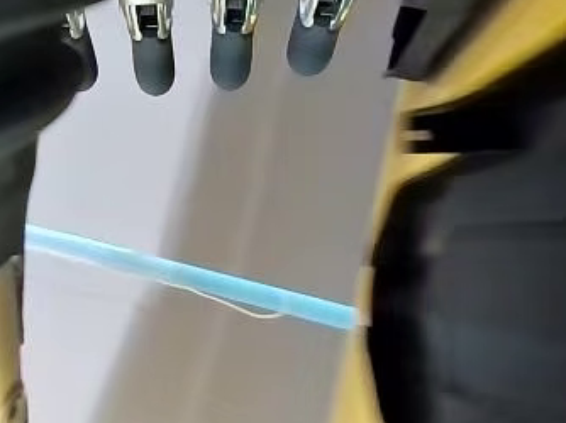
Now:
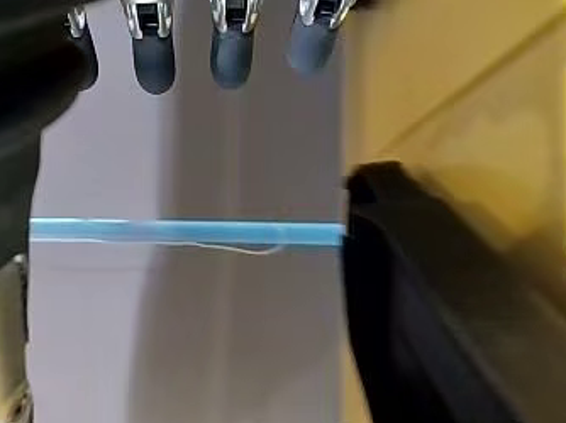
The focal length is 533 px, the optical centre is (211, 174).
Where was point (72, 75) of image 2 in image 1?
on the gripper
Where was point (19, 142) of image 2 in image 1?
on the gripper
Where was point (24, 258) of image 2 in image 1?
on the gripper
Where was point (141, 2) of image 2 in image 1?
on the gripper
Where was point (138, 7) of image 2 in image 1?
on the gripper
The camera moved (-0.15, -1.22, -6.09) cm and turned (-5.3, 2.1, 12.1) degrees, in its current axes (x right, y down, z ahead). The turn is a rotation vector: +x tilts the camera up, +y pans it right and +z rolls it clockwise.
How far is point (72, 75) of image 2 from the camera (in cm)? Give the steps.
Match in image 1: it moves with the camera, so can't triangulate
Depth by eye ≈ 6.9 cm
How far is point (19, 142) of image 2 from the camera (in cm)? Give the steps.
Match in image 1: it moves with the camera, so can't triangulate
Depth by eye ≈ 6.5 cm
